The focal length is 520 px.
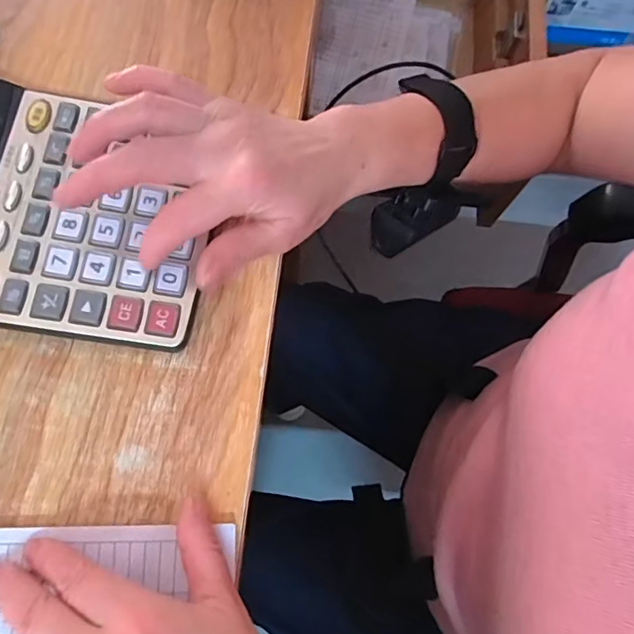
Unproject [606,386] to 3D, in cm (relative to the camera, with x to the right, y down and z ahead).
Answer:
(12.7, 3.1, 23.6)

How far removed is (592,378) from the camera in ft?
0.80

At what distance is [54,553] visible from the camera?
228 millimetres

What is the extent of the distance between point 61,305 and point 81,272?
2.0cm

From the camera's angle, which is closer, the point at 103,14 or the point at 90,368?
the point at 90,368

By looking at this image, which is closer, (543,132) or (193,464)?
(193,464)

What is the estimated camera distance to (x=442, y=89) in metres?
0.32

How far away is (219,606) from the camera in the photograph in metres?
0.22

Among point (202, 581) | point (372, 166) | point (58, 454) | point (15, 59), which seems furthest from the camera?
point (15, 59)

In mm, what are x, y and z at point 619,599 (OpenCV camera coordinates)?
(114, 107, 202)

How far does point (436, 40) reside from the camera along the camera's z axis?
68.6 cm

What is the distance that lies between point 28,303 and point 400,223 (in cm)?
22.0

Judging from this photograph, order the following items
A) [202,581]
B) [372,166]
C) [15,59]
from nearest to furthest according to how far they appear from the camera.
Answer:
[202,581] → [372,166] → [15,59]

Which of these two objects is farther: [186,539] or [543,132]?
[543,132]

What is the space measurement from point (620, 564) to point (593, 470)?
0.123ft

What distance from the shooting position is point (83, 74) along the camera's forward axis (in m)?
0.33

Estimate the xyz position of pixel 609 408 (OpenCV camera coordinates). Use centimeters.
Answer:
(12.6, 4.0, 23.1)

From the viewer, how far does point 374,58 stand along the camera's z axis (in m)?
0.64

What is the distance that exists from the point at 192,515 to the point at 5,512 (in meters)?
0.10

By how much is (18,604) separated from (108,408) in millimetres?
91

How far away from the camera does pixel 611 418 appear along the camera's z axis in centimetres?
22.9

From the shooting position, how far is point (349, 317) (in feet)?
1.89

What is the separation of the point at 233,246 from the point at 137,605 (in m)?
0.15
